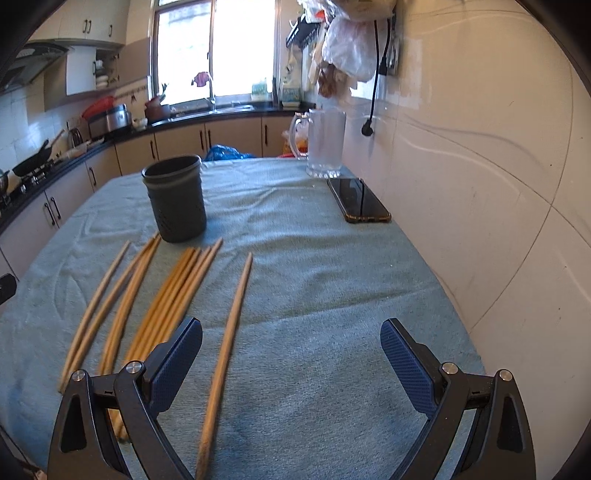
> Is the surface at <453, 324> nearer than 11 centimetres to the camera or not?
nope
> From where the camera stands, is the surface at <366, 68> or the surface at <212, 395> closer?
Should be the surface at <212, 395>.
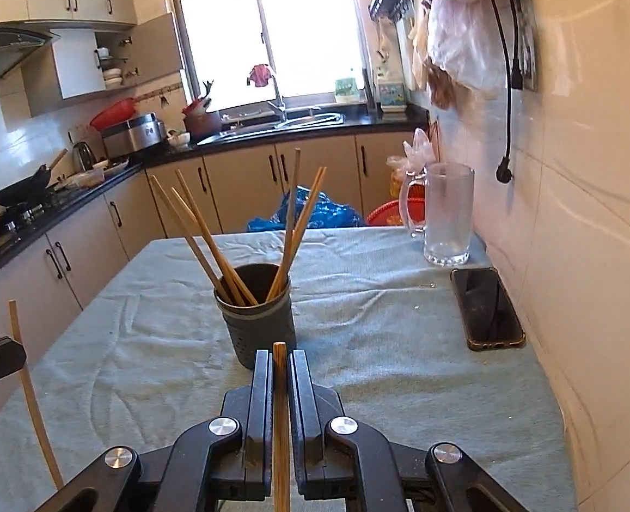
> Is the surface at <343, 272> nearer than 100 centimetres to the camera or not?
yep
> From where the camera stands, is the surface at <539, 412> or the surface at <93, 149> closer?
Should be the surface at <539, 412>.
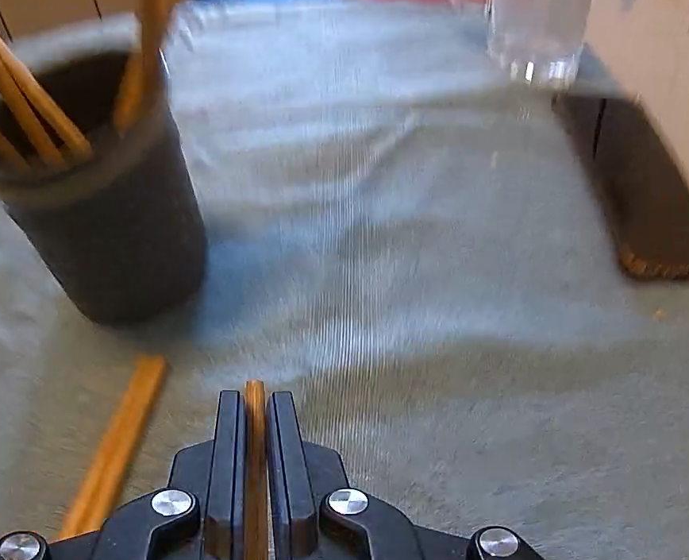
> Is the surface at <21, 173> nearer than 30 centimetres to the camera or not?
yep
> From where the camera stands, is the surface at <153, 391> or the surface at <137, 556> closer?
Should be the surface at <137, 556>.
